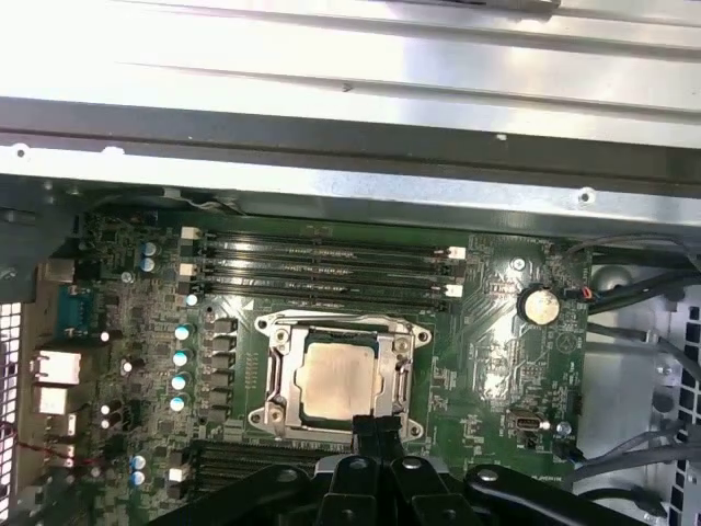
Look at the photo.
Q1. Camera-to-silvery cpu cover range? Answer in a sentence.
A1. The picture puts the silvery cpu cover at a depth of 250 mm.

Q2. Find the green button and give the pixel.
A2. I don't see the green button anywhere in the frame.

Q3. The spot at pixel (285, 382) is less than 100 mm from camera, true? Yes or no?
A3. No.

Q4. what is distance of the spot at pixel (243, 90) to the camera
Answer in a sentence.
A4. The depth of the spot at pixel (243, 90) is 279 mm.

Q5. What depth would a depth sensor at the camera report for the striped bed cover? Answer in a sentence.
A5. I don't see the striped bed cover anywhere in the frame.

